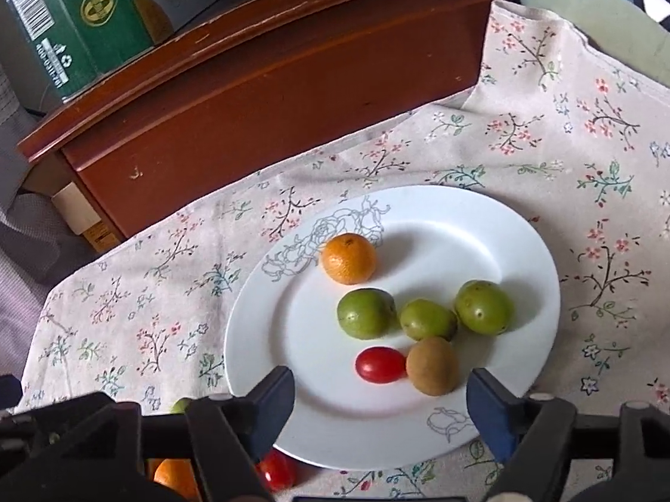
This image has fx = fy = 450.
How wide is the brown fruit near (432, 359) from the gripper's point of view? 2.5 cm
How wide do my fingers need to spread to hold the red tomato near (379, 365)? 2.5 cm
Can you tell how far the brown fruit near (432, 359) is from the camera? 20.5 cm
